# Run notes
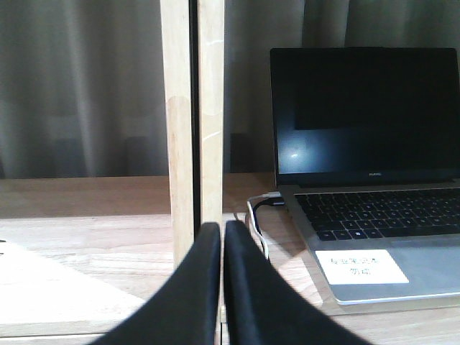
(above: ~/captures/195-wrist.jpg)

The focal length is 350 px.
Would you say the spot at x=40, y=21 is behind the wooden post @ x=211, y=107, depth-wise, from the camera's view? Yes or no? Yes
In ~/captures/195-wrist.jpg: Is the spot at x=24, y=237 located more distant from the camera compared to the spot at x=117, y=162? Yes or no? No
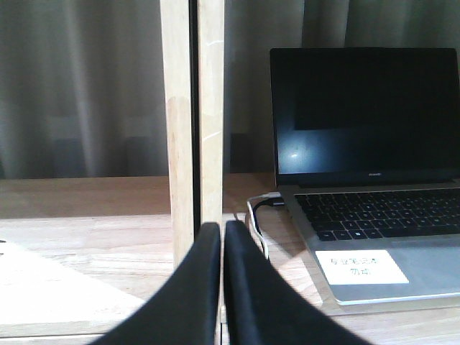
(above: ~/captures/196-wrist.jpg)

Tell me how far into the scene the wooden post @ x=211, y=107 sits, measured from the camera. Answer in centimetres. 26.1cm
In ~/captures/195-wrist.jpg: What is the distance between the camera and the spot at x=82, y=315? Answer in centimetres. 32.5cm
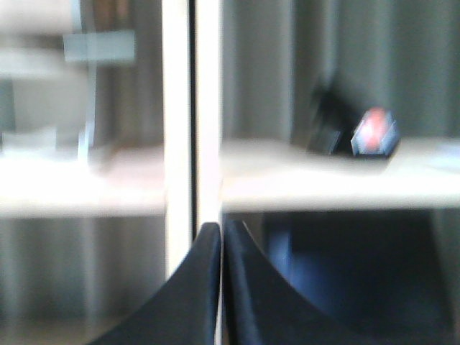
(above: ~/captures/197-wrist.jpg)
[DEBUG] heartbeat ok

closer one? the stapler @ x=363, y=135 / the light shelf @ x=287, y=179 The light shelf
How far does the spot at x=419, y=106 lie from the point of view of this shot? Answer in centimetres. 68.7cm
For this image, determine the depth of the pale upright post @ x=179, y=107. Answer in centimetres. 27.5cm
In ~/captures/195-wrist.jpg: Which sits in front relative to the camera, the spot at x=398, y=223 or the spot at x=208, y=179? The spot at x=208, y=179
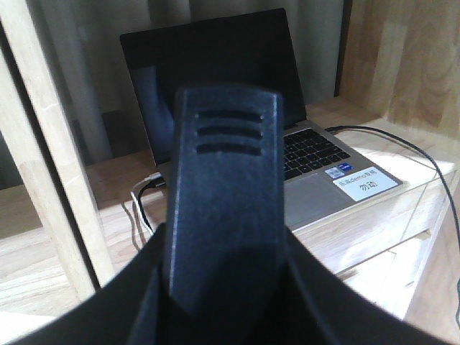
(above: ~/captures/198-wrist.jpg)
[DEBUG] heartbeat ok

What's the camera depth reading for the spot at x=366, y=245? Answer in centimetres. 58.5cm
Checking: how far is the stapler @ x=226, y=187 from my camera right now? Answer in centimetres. 9.4cm
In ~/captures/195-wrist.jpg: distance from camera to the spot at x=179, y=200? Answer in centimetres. 28.4cm
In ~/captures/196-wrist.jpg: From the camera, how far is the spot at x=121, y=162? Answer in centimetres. 66.3cm
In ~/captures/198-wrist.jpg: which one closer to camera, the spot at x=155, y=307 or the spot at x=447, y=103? The spot at x=155, y=307
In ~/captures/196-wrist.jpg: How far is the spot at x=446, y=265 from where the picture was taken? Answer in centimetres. 37.8cm
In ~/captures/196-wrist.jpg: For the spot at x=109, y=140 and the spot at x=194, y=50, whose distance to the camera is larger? The spot at x=109, y=140
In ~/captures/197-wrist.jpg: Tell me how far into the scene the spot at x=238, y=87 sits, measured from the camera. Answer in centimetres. 65.6cm
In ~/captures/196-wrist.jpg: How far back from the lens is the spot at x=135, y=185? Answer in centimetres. 57.0cm
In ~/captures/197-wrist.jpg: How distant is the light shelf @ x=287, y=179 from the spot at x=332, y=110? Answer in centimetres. 16.3cm
